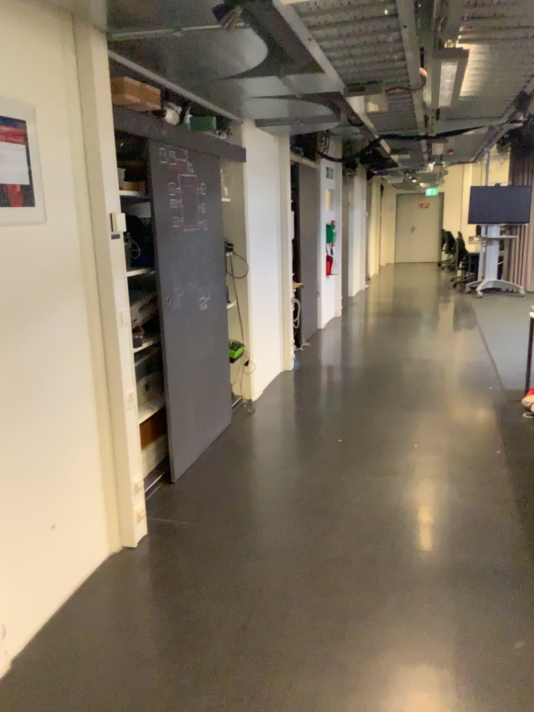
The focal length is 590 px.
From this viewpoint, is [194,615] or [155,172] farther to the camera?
[155,172]

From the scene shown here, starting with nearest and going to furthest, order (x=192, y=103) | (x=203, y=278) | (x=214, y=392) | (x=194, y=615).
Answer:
(x=194, y=615), (x=192, y=103), (x=203, y=278), (x=214, y=392)

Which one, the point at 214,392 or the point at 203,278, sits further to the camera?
the point at 214,392

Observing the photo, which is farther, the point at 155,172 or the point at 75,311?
the point at 155,172

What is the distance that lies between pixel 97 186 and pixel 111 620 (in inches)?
67.7

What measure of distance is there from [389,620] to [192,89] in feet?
8.93

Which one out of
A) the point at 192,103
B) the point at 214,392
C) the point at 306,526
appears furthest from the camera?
the point at 214,392

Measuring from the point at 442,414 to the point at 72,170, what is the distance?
316 cm

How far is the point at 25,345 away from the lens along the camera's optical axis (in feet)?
6.91

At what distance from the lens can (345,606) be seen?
7.54 feet

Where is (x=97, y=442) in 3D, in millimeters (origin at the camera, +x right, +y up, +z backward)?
(-749, -387, -2588)

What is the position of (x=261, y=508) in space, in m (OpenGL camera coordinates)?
(-0.03, -0.81, -3.10)

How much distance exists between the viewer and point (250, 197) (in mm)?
4594

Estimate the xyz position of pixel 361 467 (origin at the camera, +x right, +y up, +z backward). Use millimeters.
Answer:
(564, -684, -3562)

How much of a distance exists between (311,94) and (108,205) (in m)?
1.59

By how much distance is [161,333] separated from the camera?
10.6 ft

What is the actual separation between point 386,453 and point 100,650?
2174mm

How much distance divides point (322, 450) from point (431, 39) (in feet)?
7.97

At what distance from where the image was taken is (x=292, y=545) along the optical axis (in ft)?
9.00

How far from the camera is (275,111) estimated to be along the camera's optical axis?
3.85m

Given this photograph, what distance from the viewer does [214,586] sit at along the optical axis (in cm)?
245

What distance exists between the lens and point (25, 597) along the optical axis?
2.13 metres

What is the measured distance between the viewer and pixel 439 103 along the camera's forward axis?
11.0 feet
